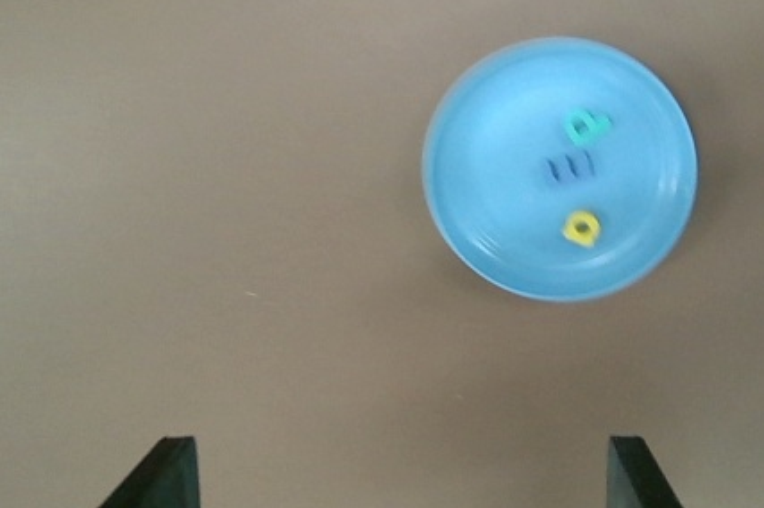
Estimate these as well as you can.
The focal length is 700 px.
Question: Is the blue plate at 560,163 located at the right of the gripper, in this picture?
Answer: yes

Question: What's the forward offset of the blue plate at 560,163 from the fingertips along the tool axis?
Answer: ~36.3cm

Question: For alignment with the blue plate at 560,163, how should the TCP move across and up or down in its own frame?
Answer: right by 9.3cm and up by 5.1cm

